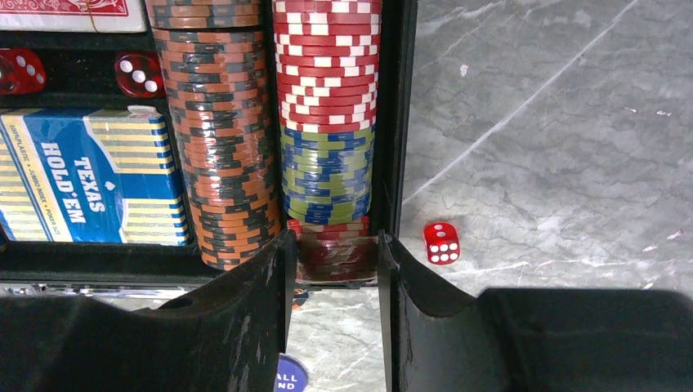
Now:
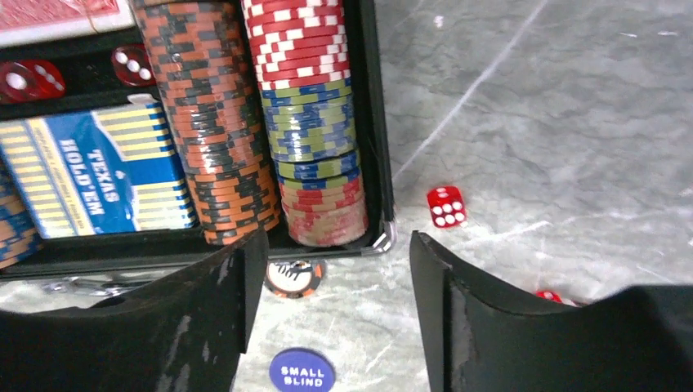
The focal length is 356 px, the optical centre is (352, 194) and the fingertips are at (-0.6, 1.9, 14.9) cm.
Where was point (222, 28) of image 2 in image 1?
[250, 59]
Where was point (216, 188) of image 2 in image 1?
[224, 220]
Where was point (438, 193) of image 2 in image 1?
[436, 231]
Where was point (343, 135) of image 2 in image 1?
[362, 180]
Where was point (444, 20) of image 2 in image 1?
[469, 70]
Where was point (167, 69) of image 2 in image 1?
[187, 98]
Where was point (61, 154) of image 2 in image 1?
[41, 157]
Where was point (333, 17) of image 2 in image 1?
[371, 66]
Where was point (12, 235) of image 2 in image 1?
out of view
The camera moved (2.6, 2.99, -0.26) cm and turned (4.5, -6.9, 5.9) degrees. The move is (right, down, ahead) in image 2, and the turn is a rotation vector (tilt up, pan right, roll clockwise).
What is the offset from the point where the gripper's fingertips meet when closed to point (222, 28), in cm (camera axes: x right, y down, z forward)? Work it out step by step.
Same point in image 1: (250, 59)
Lens distortion: small
Without the rotation = (250, 59) rotated by (-4.5, 6.9, -5.9) degrees = (286, 102)
Disparity in y = 102 - 28 = 74 px
Pixels from centre = 102 - 194 = -92 px
Depth = (focal length · move down - pixels from centre · move ahead) / disparity = (356 · 2.99 - (-92) · (-0.26)) / 74 = (1064.44 - 23.92) / 74 = 1040.52 / 74 = 14.1 cm
Right of the camera = (x - centre x) · depth / focal length = (222 - 352) · 14.1 / 356 = -5.1 cm
Down from the camera = (y - centre y) · depth / focal length = (28 - 194) · 14.1 / 356 = -6.6 cm
From the fingertips = (right, down, depth) - fingertips = (-5.1, -6.6, 14.1) - (-0.6, 1.9, 14.9) = (-4.5, -8.5, -0.8) cm
Between the fingers? no
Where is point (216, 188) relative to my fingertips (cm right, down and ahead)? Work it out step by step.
Same point in image 1: (224, 220)
Lens distortion: small
Without the rotation = (224, 220) rotated by (-4.5, 6.9, -5.9) degrees = (274, 258)
Disparity in y = 258 - 188 = 70 px
Pixels from centre = 258 - 194 = 64 px
Depth = (focal length · move down - pixels from centre · move ahead) / disparity = (356 · 2.99 - 64 · (-0.26)) / 70 = (1064.44 - (-16.64)) / 70 = 1081.08 / 70 = 15.4 cm
Right of the camera = (x - centre x) · depth / focal length = (216 - 352) · 15.4 / 356 = -5.9 cm
Down from the camera = (y - centre y) · depth / focal length = (188 - 194) · 15.4 / 356 = -0.3 cm
From the fingertips = (right, down, depth) - fingertips = (-5.9, -0.3, 15.4) - (-0.6, 1.9, 14.9) = (-5.3, -2.2, 0.5) cm
Between the fingers? no
